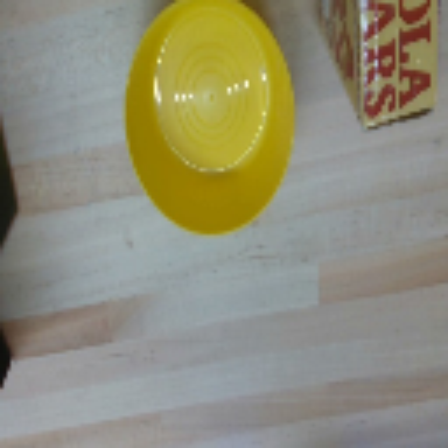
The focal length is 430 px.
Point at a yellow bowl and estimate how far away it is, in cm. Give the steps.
Position in the image: (218, 155)
Opposite edges: (127, 117), (292, 117)
Size in the image = 292 - 127 = 165 px
Actual size ≈ 11.3 cm
Depth = focal length × actual size / size in the image = 430 × 11.3 / 165 = 29.4 cm
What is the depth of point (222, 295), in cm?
36.9
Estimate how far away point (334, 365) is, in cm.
39.6
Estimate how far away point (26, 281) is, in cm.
36.4
